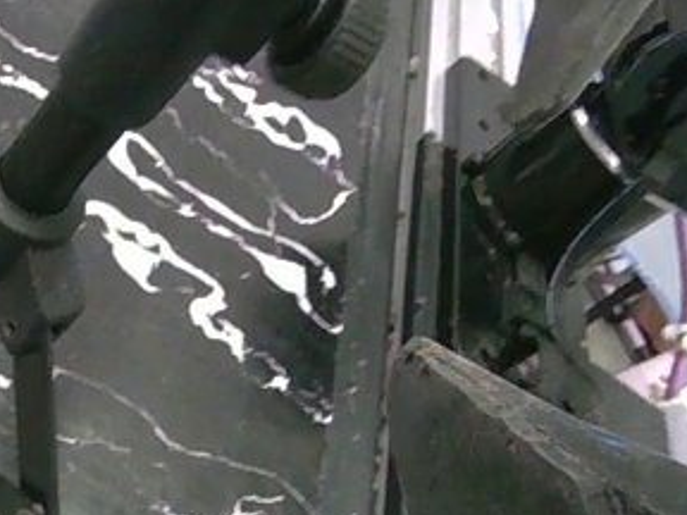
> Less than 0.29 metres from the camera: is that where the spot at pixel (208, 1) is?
Yes.
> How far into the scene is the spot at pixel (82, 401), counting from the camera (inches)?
Close to 10.9 inches.
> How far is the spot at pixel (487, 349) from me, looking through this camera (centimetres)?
I'd say 40.4 centimetres.
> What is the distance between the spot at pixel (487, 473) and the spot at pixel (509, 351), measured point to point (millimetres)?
Straight line: 296 millimetres.
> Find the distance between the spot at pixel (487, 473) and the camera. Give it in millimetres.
I'd say 119 millimetres.
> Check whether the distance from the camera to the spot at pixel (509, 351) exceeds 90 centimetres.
No.
